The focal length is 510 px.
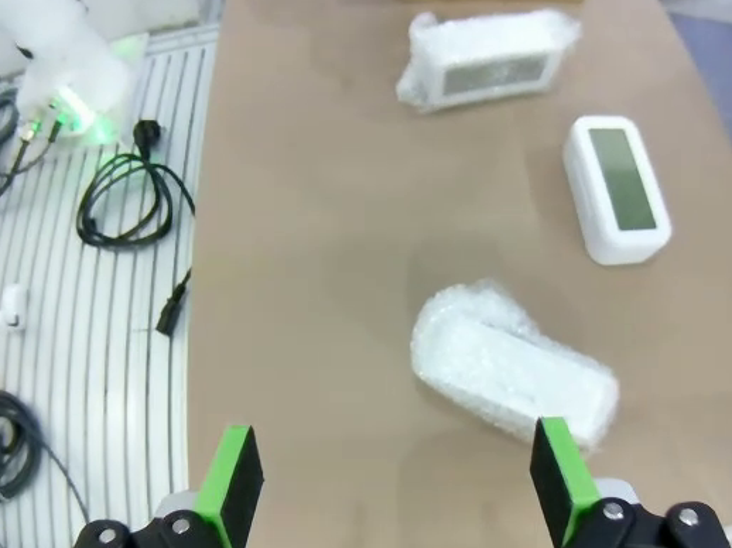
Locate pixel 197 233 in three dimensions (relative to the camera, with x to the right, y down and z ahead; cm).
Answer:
(-16.3, -3.9, 47.9)

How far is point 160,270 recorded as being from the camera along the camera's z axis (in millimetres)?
616

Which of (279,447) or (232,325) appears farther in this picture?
(232,325)

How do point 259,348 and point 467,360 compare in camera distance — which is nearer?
point 467,360

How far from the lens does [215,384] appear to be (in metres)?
0.42

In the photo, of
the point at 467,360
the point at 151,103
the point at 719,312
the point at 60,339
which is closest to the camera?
the point at 467,360

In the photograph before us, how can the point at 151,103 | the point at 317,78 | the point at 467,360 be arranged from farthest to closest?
1. the point at 151,103
2. the point at 317,78
3. the point at 467,360

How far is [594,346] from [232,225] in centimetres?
35.0

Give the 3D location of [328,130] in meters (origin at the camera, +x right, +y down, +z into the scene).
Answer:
(-0.039, -0.146, 0.511)

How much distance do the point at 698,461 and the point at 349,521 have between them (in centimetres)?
31.0

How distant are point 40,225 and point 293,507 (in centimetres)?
57.1

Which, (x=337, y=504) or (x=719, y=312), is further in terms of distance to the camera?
(x=719, y=312)

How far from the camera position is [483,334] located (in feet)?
1.12

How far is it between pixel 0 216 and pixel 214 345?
53.2 centimetres

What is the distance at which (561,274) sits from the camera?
17.30 inches

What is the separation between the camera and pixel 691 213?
453 mm

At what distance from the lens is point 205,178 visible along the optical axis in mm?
501

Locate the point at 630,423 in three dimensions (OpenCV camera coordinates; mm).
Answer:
(226, 127, 387)

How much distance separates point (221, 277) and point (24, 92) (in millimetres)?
521

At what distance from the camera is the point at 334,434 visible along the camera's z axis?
0.40 metres

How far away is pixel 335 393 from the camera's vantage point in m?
0.42

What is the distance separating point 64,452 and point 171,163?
1.357 ft

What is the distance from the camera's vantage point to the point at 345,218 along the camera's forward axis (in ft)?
1.55
